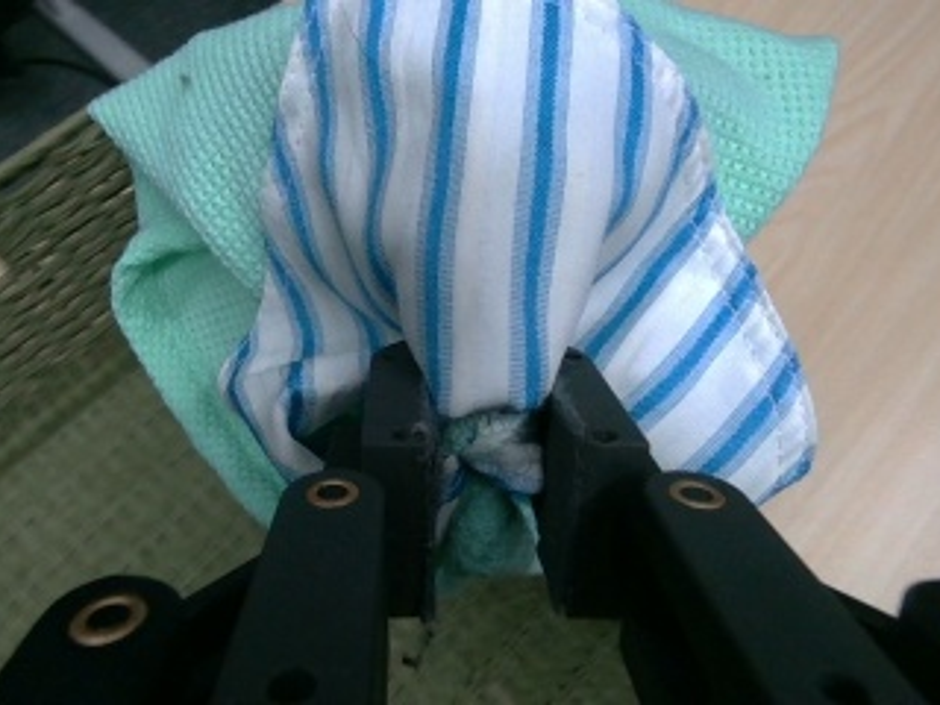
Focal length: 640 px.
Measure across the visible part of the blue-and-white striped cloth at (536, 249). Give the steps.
True span ≈ 7.5 cm
Opposite edges: (268, 249), (741, 249)
Apparent span = 741 − 268 = 473 px
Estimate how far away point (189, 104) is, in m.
0.10
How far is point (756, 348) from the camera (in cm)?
9.9
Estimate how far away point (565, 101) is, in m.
0.08
